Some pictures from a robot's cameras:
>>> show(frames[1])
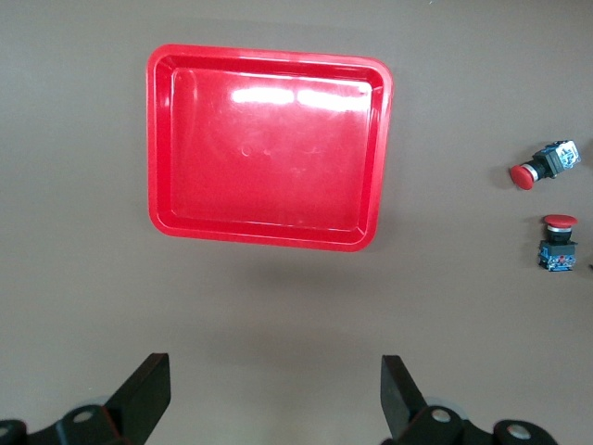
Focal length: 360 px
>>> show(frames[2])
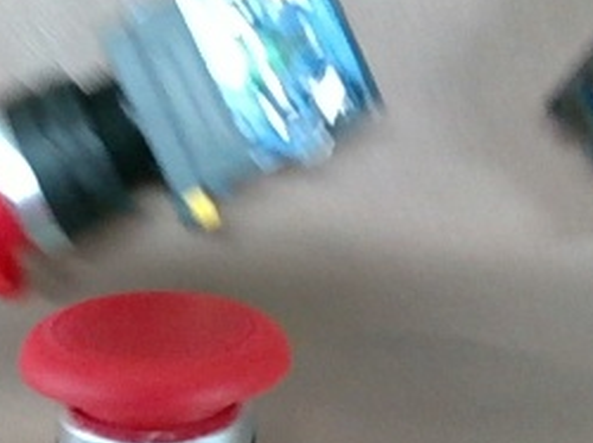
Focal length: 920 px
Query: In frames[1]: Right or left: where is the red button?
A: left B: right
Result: B
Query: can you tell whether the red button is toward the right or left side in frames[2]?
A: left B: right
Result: A
